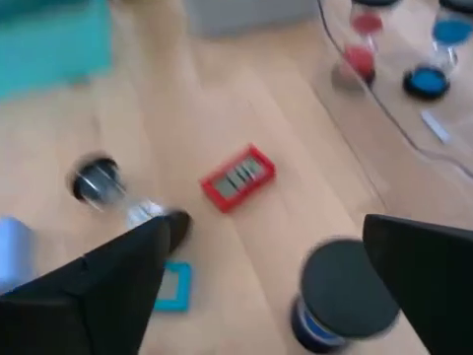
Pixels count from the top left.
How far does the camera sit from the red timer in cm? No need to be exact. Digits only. 29
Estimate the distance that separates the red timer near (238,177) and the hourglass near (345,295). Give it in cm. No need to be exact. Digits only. 16
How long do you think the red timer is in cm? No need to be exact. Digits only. 6
